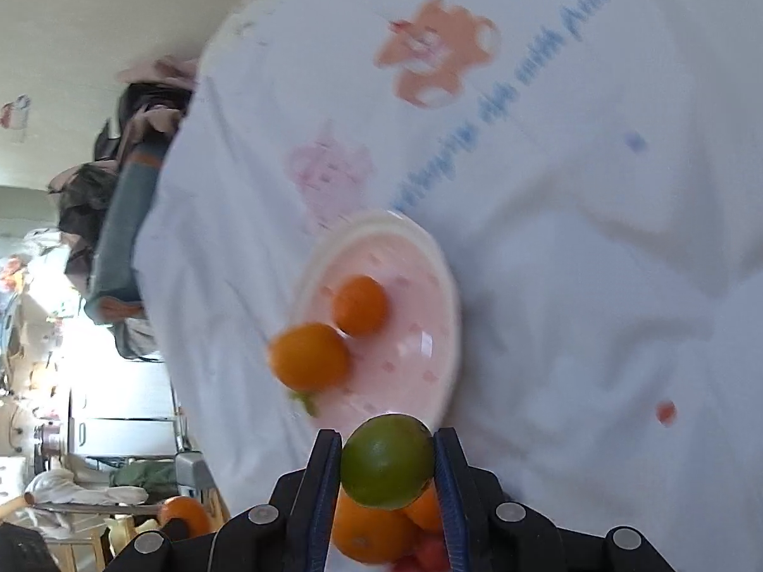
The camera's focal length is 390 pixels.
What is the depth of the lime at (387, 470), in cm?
13.1
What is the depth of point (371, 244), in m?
0.299
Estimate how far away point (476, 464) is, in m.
0.220
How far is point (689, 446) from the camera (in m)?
0.129
